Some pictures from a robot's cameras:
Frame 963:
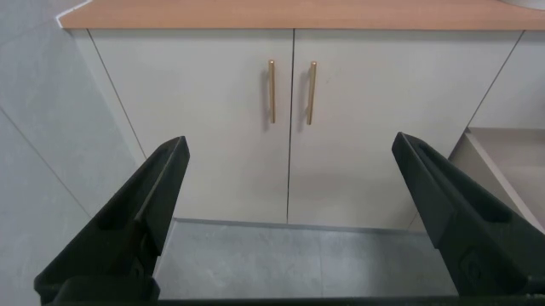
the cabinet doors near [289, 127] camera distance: 650 millimeters.
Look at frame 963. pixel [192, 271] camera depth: 935 millimeters.
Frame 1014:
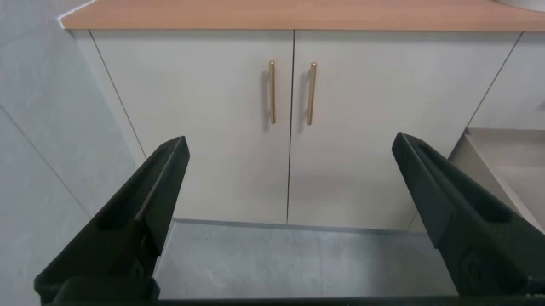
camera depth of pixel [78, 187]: 563 millimeters.
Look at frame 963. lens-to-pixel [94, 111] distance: 599 millimeters.
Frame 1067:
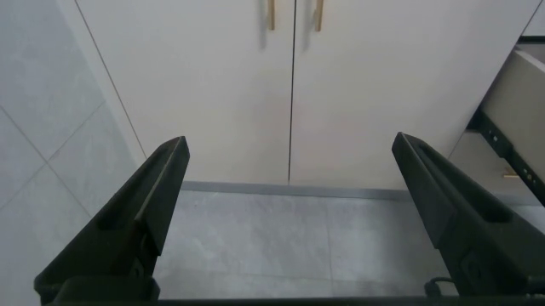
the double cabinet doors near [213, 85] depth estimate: 588 millimeters.
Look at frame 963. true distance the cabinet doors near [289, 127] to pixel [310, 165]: 137 millimeters.
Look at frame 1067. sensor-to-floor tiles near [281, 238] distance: 800 millimeters.
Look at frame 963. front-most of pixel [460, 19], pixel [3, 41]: Pixel [3, 41].
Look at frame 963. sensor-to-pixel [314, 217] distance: 906 millimeters.
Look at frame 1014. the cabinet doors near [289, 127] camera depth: 651 millimeters.
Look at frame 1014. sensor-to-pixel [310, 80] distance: 543 millimeters.
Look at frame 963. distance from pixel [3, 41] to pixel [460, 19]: 735 millimeters.
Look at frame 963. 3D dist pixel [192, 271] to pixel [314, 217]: 450 millimeters.
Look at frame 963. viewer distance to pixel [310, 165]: 734 millimeters.
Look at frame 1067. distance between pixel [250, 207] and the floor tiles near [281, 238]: 144 millimeters.
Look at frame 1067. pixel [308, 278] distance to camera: 715 millimeters.
